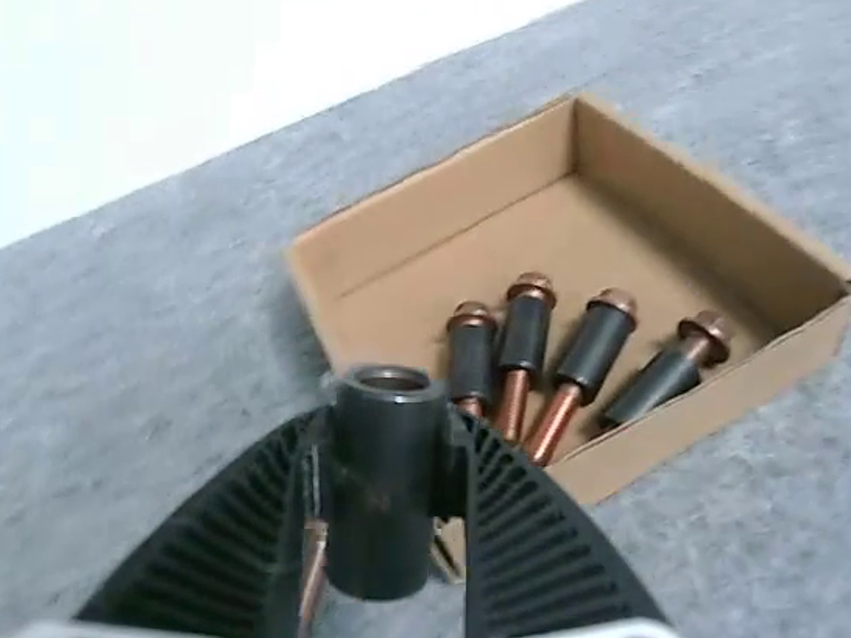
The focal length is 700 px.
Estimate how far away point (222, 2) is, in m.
0.414
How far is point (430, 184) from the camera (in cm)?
31.2
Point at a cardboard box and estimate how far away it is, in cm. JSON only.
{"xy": [571, 197], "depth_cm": 32.9}
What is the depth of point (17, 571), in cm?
27.0
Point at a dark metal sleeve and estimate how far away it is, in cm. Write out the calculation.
Position in the image: (669, 376)
Edge pixels: (610, 404), (691, 362)
Apparent span = √((691 - 610)² + (404 - 362)²) = 91 px
True span ≈ 3.1 cm
Distance = focal length · true span / apparent span = 700 · 3.1 / 91 = 23.8 cm
